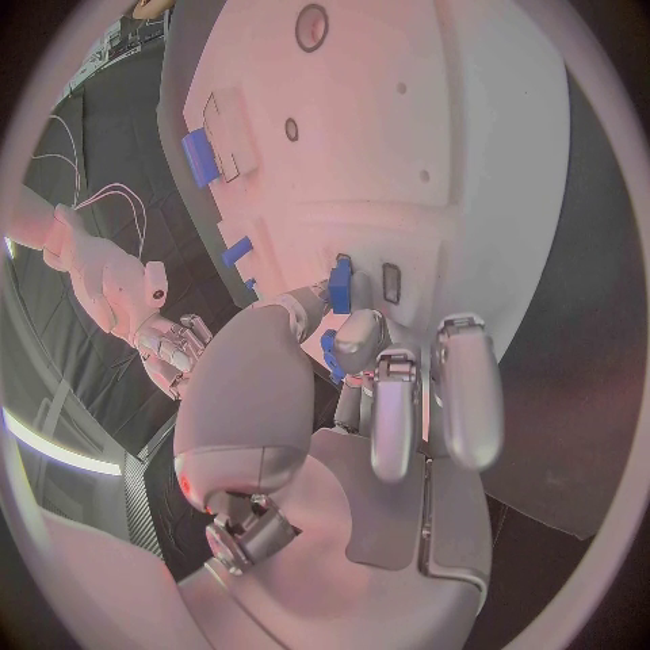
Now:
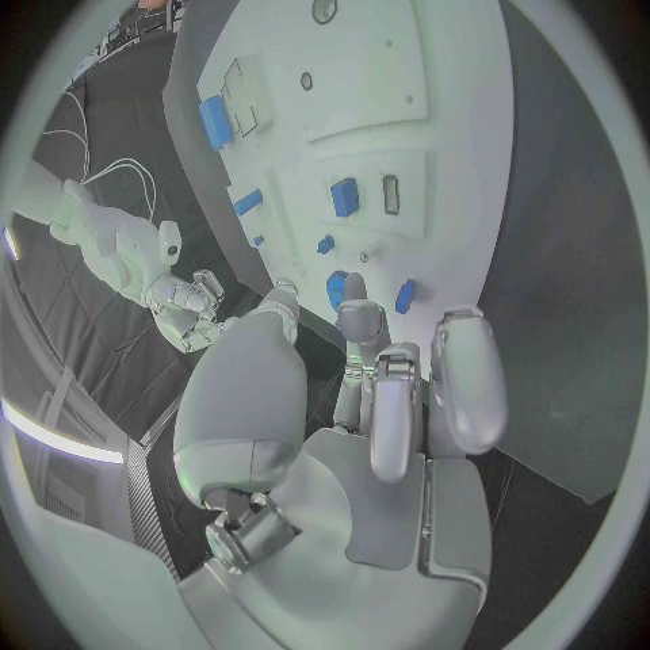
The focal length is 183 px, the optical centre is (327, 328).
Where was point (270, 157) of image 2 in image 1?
[258, 207]
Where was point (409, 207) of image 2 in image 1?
[411, 301]
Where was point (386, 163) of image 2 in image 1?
[388, 248]
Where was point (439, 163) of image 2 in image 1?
[453, 258]
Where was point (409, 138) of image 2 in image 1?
[419, 223]
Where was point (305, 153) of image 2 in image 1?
[295, 213]
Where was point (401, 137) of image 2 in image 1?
[408, 219]
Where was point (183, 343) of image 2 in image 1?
[172, 391]
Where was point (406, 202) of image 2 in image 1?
[409, 295]
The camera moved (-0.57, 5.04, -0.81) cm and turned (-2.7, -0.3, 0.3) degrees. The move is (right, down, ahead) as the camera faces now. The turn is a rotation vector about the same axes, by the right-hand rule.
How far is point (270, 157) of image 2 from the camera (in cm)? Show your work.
In image 1: (258, 207)
Lens distortion: too large to triangulate
Estimated depth ≈ 17.7 cm
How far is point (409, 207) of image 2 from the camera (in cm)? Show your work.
In image 1: (411, 301)
Lens distortion: too large to triangulate
Estimated depth ≈ 11.3 cm
